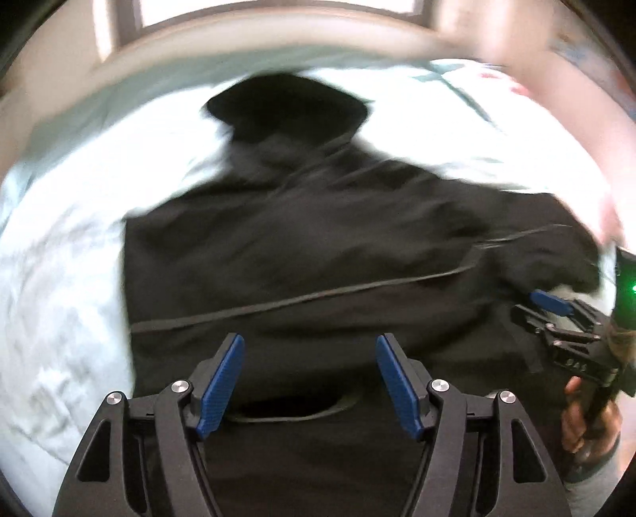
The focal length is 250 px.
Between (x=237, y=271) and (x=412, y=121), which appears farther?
(x=412, y=121)

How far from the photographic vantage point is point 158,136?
0.364 m

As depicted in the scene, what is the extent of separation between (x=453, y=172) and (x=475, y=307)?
0.880ft

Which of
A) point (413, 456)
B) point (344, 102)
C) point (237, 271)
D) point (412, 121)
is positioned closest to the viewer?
point (413, 456)

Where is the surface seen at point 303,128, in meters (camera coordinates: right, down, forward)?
(-0.014, -0.224, 0.339)

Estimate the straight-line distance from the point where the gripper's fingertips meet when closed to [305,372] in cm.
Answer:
8.5

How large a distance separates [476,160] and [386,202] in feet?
1.027

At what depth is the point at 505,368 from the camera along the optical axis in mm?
200

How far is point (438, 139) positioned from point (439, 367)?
46.6 centimetres

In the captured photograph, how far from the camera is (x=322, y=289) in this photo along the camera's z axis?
0.242 metres

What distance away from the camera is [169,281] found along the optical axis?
224 millimetres

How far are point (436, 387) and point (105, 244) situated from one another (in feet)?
1.248

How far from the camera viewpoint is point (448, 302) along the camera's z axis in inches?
9.51

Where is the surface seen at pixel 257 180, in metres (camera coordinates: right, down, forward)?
(-0.068, -0.114, 0.286)

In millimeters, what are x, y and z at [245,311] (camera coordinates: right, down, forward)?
(-62, 36, 221)

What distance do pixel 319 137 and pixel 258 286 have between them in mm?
255

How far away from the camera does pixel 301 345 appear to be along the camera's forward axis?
21.1 cm

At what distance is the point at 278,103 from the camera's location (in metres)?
0.321

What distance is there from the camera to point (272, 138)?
324 millimetres

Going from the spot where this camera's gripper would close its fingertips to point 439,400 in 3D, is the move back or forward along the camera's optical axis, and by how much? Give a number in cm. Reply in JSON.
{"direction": "back", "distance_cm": 6.5}

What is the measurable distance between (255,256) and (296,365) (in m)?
0.118

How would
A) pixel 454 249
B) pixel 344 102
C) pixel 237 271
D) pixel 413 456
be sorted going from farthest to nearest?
pixel 344 102 → pixel 454 249 → pixel 237 271 → pixel 413 456

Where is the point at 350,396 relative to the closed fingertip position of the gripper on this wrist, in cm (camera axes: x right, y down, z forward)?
(3.3, 7.1, 5.9)

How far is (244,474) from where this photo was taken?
0.142m

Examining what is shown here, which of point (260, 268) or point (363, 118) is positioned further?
point (363, 118)

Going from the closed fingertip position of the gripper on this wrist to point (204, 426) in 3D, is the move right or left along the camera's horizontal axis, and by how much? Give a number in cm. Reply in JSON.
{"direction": "left", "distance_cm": 3.3}

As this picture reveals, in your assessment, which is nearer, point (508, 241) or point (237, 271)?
point (237, 271)
